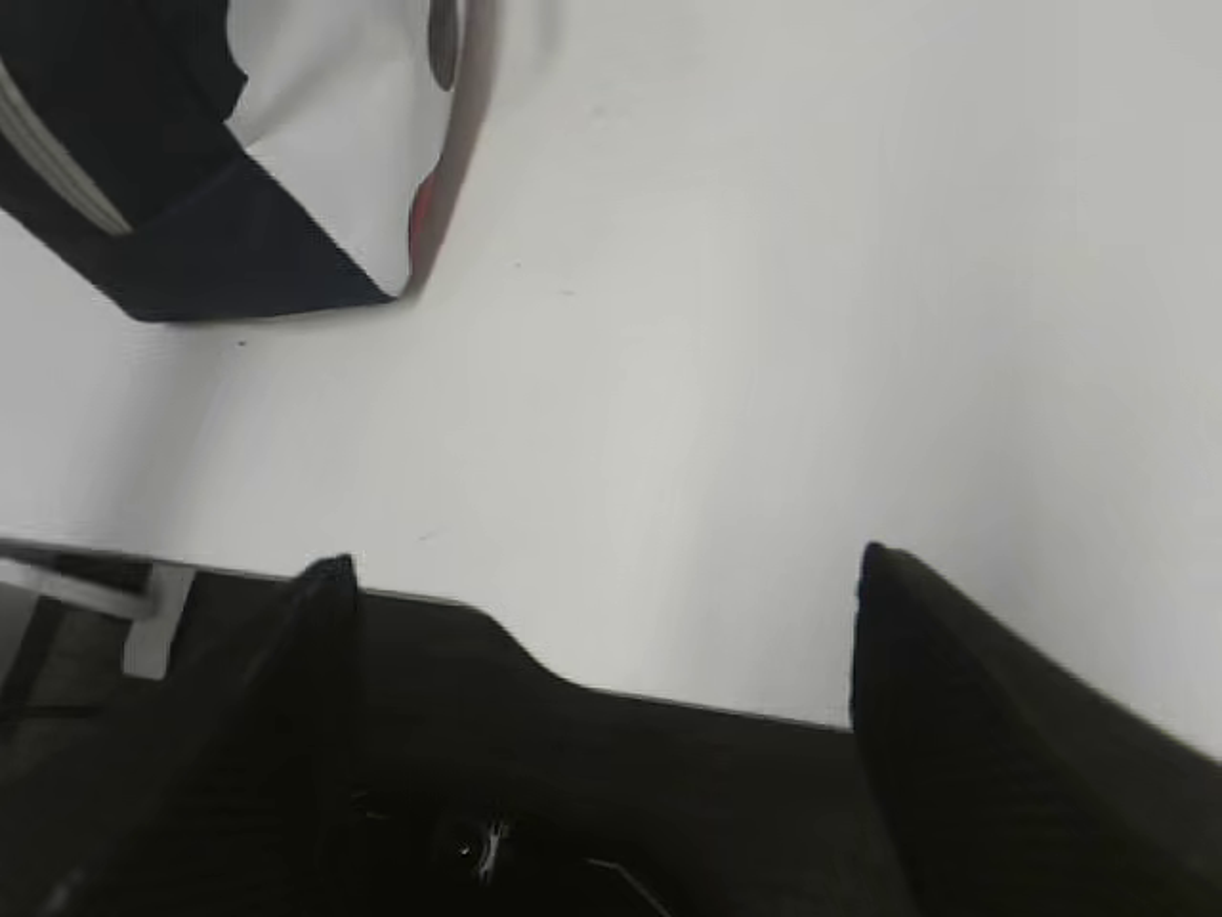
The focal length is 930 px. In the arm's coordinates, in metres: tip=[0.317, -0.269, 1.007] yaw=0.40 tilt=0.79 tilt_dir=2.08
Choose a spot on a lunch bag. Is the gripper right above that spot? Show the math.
Lunch bag: at (174, 213)
Where the gripper would land: (668, 718)
Offset right in the picture ≈ -0.180 m
Offset up in the picture ≈ 0.183 m
Picture right, in the arm's axes = (cos(yaw), sin(yaw)) = (cos(0.40), sin(0.40)) = (0.921, 0.389)
Picture up, in the arm's axes = (-sin(yaw), cos(yaw)) = (-0.389, 0.921)
Move = offset right · picture right + offset up · picture up = -0.180 · (0.921, 0.389) + 0.183 · (-0.389, 0.921) = (-0.237, 0.099) m
New position = tip + move = (0.317, -0.269) + (-0.237, 0.099) = (0.080, -0.170) m
Distance to move = √((-0.237)² + 0.099²) = 0.257 m
Lined up (within 0.02 m)? 0.257 ≥ 0.02, so no
